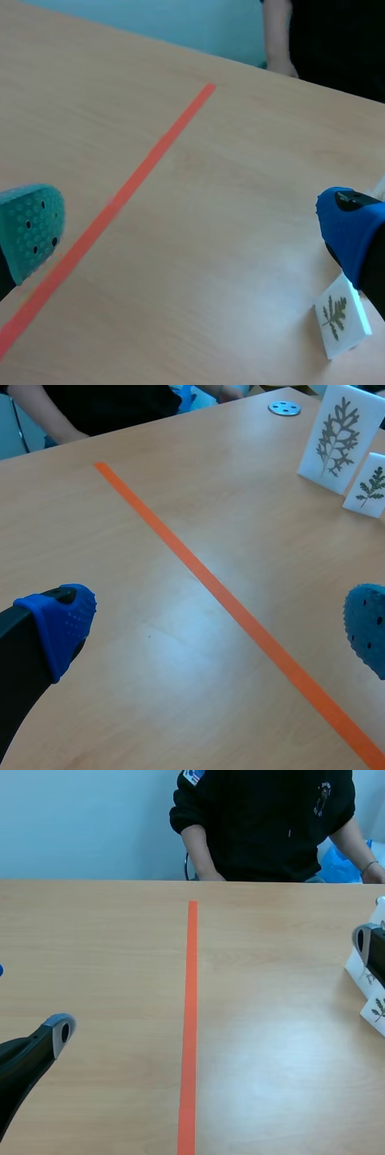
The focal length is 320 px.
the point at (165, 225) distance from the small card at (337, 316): 22.6 cm
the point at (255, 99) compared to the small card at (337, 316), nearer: the small card at (337, 316)
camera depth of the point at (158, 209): 42.3 cm
